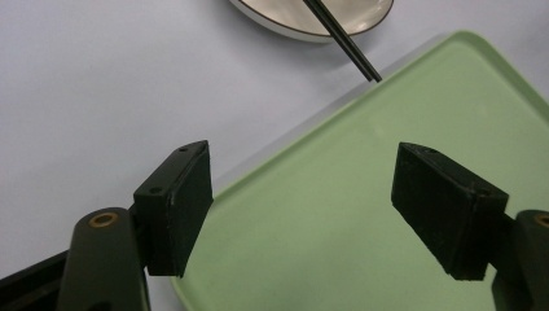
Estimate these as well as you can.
camera to the spot at pixel x=82, y=148 longer than camera to the spot at pixel x=193, y=55? nope
what depth is the spot at pixel x=161, y=271 at
I need it in millimetres. A rough figure will do. ~74 millimeters
How far does the spot at pixel x=193, y=55 sit from the spot at pixel x=171, y=25 in millimetres? A rough figure will do. ~33 millimeters
Tell me how far into the scene the spot at pixel x=71, y=140 sits, measured from the camera. I need it in millimetres. A rough figure will do. ~180 millimeters
Please compute the straight-line distance between the spot at pixel x=82, y=148 and the spot at pixel x=171, y=122. I need it in millimetres. A rough figure will do. ~58 millimeters
In three-dimensional space, how far apart are the spot at pixel x=89, y=204 and the spot at pixel x=71, y=140 in millimetres? A rough figure will do. ~44 millimeters
